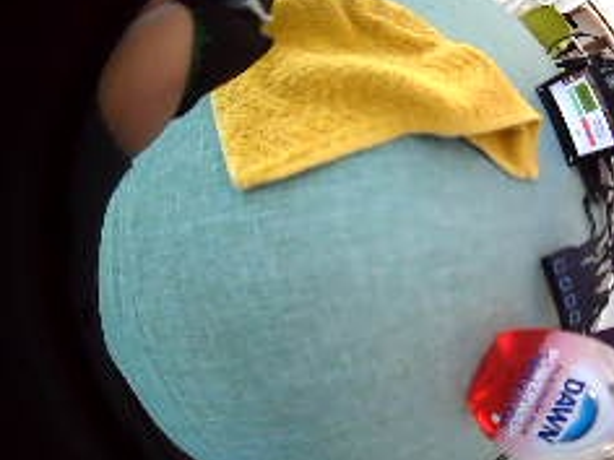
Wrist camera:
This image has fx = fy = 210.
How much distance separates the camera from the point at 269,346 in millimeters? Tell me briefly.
The depth at the point at 269,346 is 121 mm.
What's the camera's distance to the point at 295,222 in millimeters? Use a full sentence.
The range from the camera to the point at 295,222 is 126 mm.
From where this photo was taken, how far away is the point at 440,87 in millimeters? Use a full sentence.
From the viewpoint of this photo, the point at 440,87 is 94 mm away.
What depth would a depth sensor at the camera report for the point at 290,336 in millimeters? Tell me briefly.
The depth of the point at 290,336 is 121 mm.
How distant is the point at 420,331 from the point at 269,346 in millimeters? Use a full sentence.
The estimated distance from the point at 420,331 to the point at 269,346 is 96 mm.
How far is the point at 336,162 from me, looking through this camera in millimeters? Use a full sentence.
The z-distance from the camera to the point at 336,162 is 128 mm.
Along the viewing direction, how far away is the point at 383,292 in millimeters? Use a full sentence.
Seen from the camera, the point at 383,292 lies at a depth of 119 mm.
